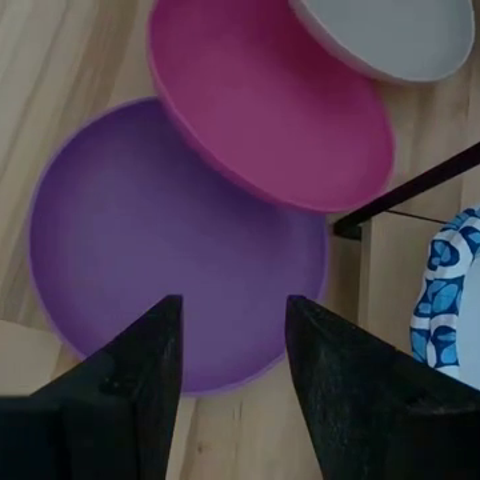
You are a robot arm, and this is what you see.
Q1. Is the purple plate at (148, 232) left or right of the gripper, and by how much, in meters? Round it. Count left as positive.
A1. +0.05

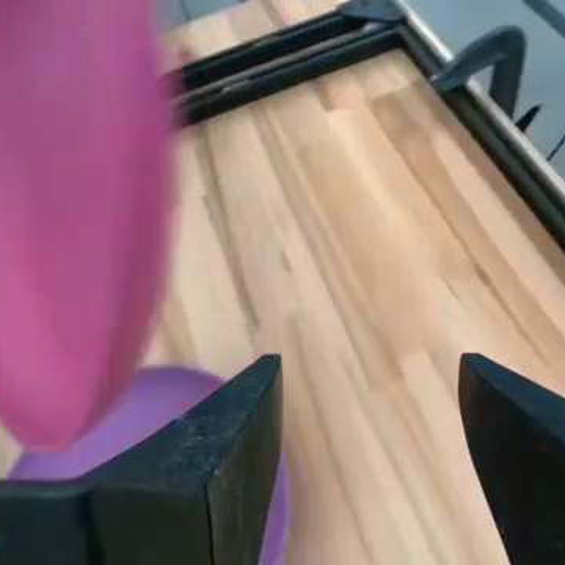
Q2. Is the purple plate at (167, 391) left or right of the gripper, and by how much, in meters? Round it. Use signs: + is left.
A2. +0.13

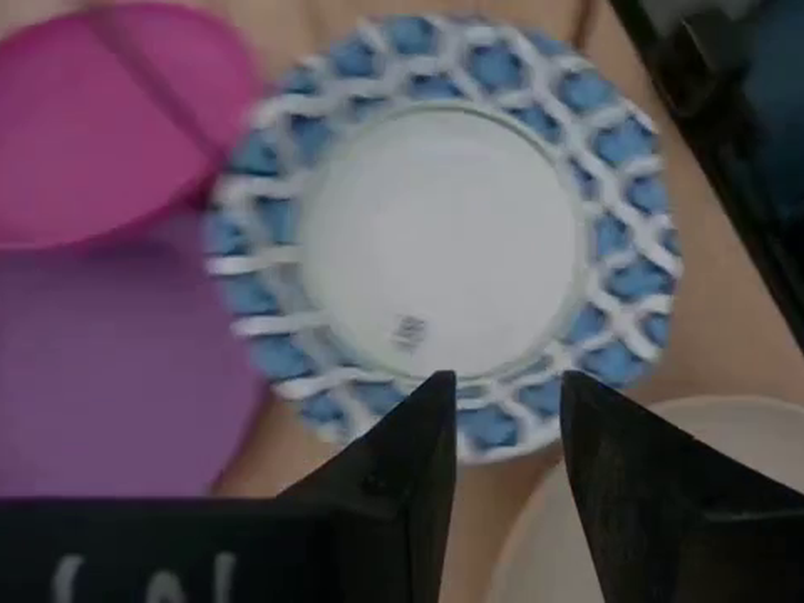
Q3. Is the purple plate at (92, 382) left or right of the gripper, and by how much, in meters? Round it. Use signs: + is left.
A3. +0.22

